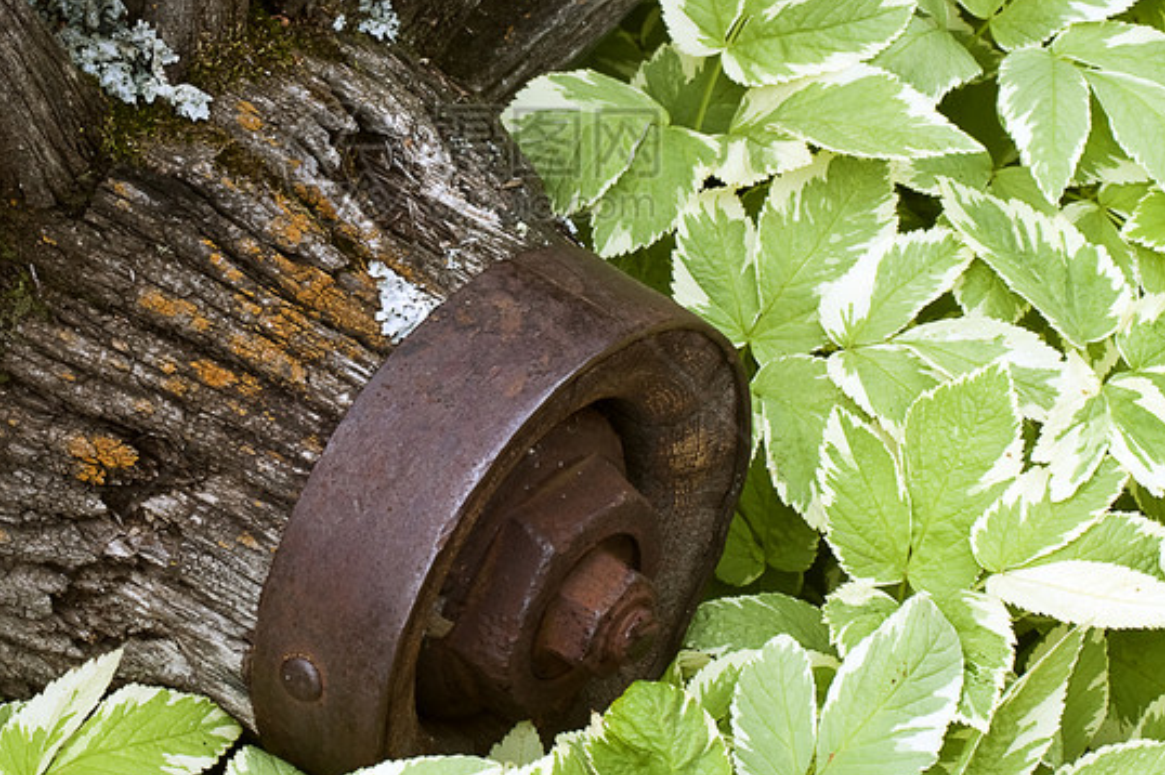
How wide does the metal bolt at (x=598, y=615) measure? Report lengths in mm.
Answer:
About 27 millimetres.
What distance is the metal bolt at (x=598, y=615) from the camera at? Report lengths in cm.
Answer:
About 55.6 centimetres.
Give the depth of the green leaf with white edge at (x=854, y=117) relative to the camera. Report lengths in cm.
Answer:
About 62.3 centimetres.
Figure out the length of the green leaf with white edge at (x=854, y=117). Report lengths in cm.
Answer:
About 6.1 centimetres.
